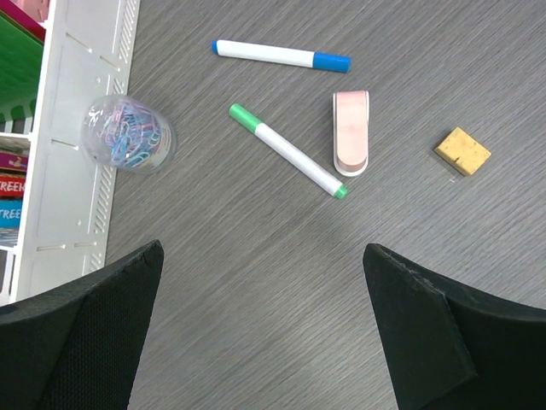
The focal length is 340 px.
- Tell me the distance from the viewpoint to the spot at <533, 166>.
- Maybe 25.2 cm.
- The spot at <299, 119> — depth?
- Somewhere near 28.7 cm.
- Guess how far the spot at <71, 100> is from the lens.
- It's about 25.6 cm away.
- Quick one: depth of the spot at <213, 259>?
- 29.7 cm from the camera.
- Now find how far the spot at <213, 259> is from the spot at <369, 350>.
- Close to 15.1 cm.
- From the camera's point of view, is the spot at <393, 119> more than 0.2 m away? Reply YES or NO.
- YES
